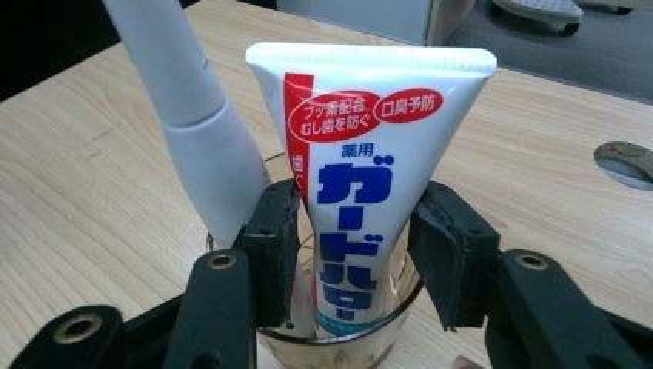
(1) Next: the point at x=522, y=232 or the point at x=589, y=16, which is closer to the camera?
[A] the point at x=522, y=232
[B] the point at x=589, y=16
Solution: [A]
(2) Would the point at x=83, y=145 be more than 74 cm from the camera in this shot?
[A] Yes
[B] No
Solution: [B]
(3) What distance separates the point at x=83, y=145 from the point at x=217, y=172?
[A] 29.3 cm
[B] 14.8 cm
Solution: [A]
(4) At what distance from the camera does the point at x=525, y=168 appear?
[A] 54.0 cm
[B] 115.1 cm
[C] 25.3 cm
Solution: [C]
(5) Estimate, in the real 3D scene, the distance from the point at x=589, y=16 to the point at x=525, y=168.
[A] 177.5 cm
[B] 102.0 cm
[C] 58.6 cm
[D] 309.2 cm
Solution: [A]
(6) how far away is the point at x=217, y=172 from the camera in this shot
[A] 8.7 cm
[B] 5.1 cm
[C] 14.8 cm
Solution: [A]
